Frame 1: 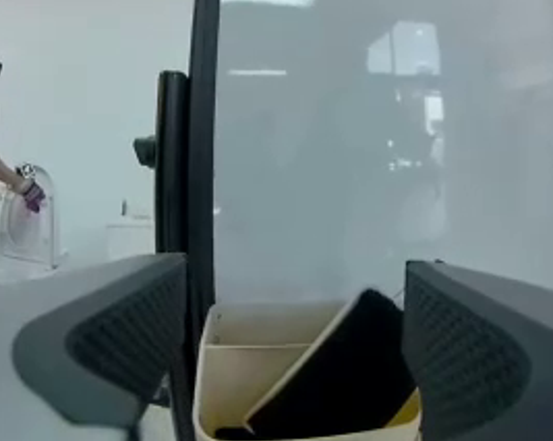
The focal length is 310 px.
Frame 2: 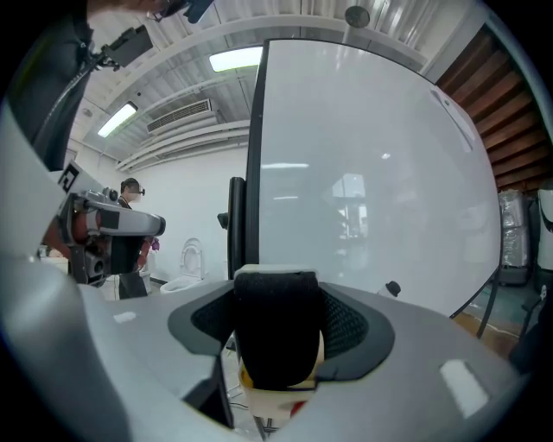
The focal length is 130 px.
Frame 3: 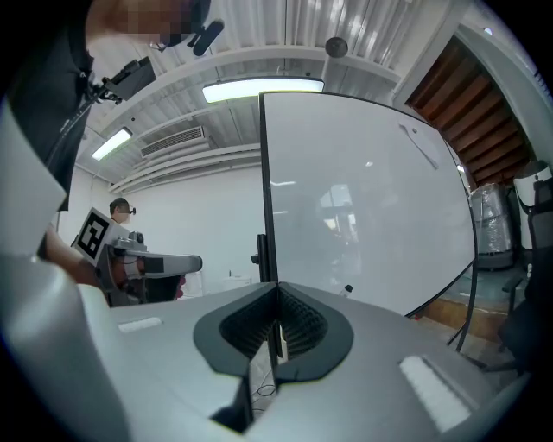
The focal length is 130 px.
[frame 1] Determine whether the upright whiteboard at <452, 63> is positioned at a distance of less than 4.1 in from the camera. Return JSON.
{"result": false}
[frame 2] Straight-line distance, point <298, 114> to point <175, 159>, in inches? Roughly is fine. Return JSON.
{"result_in": 125}
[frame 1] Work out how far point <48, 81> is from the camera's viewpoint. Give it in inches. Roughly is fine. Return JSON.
{"result_in": 70}
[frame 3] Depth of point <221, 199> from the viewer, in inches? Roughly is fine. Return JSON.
{"result_in": 89}
